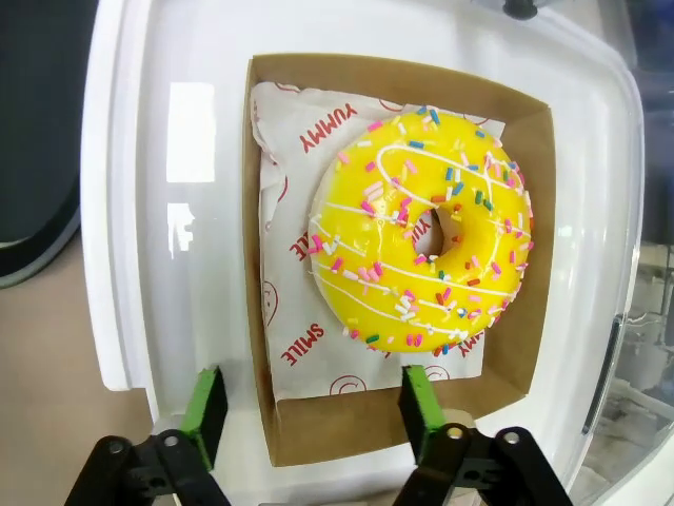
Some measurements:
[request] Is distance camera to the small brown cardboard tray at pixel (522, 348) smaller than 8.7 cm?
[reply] Nope
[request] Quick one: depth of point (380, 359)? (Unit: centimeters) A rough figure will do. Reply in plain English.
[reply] Approximately 17 cm.
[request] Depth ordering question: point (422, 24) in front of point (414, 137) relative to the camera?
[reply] Nope
